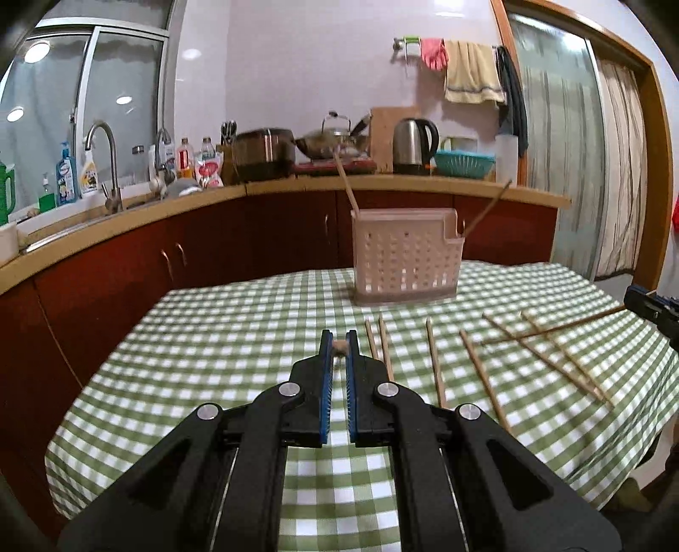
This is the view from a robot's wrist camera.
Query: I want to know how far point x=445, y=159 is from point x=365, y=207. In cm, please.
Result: 44.3 centimeters.
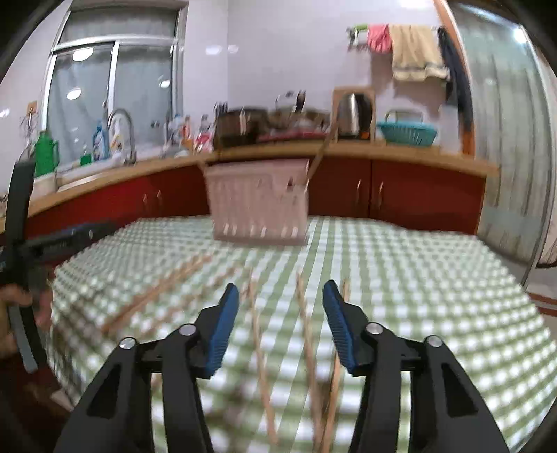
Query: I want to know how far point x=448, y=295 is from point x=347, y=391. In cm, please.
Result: 20.0 centimeters.
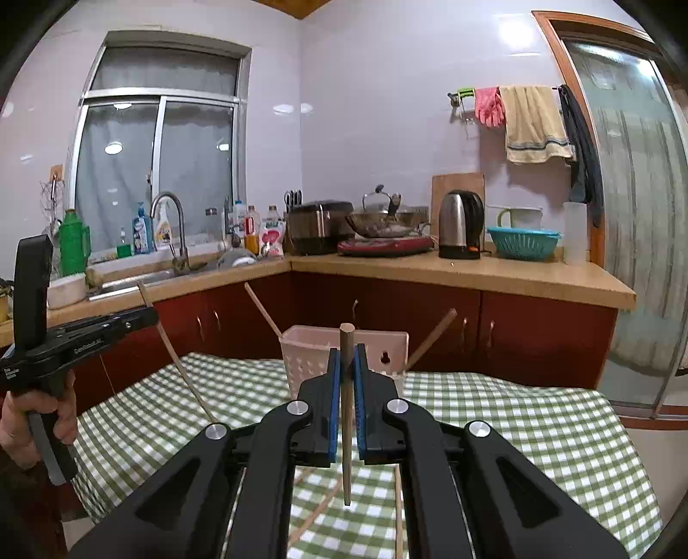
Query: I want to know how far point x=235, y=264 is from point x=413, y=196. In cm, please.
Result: 88.6 centimeters.
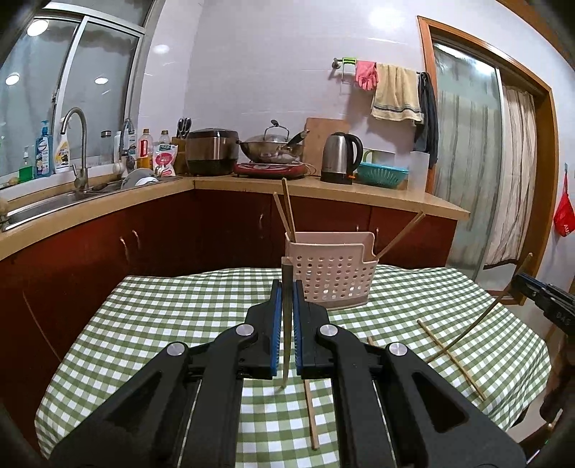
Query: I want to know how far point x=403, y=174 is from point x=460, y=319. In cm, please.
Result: 75.8 centimeters.
